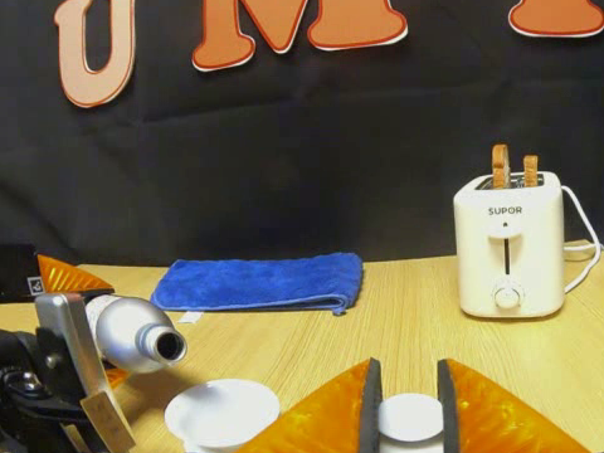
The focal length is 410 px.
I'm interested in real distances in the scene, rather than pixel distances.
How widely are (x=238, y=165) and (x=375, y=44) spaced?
31.0 cm

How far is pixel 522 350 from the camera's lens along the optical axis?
32.7 centimetres

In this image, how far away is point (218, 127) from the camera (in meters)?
0.642

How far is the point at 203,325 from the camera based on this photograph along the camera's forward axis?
0.533 metres

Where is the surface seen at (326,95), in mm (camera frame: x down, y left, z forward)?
(-223, -31, 575)

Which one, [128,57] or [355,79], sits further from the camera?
[128,57]

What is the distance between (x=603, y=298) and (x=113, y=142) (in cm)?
83.7

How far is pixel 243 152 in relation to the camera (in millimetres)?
650

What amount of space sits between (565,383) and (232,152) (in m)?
0.590

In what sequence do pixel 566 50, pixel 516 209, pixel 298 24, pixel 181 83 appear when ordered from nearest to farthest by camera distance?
pixel 516 209 → pixel 566 50 → pixel 298 24 → pixel 181 83

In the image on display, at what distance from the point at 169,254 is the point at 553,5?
0.814 metres

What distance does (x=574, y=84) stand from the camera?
441mm

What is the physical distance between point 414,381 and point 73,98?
0.832 meters

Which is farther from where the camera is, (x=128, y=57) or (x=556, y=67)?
(x=128, y=57)

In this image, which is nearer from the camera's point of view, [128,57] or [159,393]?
[159,393]

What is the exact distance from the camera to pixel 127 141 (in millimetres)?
697

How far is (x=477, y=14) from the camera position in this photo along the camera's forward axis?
1.491 feet

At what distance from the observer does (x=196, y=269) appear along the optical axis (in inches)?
27.77

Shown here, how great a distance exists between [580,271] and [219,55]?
2.158ft

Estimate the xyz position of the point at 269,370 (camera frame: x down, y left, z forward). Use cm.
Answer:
(17.0, 4.0, 39.7)

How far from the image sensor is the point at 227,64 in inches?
23.36

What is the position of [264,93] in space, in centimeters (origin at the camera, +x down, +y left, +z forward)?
(-23.3, 6.6, 60.3)

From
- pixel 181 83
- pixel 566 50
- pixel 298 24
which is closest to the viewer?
pixel 566 50
